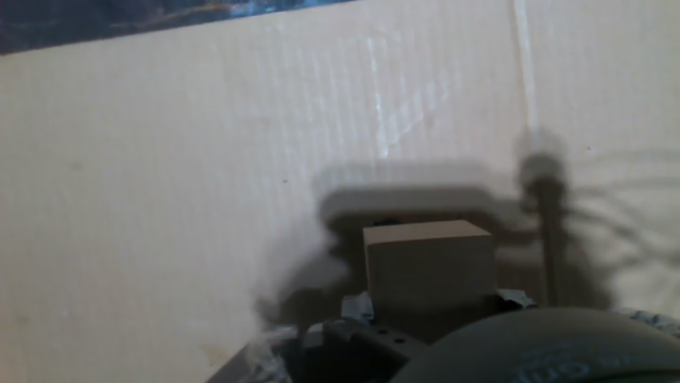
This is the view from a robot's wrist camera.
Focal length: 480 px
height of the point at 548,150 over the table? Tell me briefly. The point at 548,150 is 0.0 inches above the table.
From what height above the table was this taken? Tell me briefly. The lens's height over the table is 10.8 inches.
